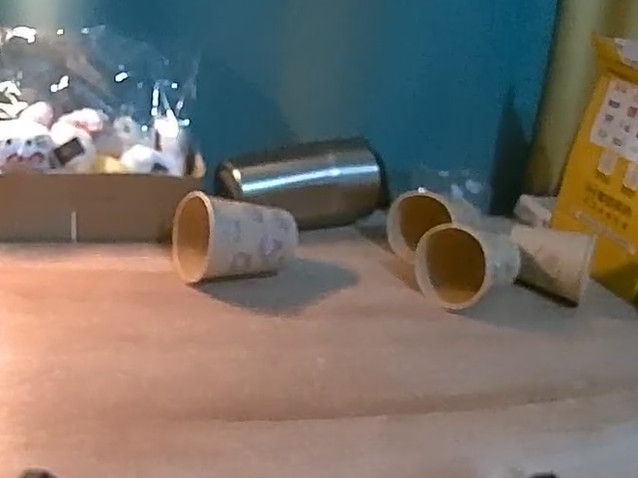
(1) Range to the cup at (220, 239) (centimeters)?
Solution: Looks like 42.2 centimeters.
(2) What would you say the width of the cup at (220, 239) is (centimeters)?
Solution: Approximately 5.6 centimeters.
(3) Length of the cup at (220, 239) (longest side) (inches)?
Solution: About 4.0 inches, I think.
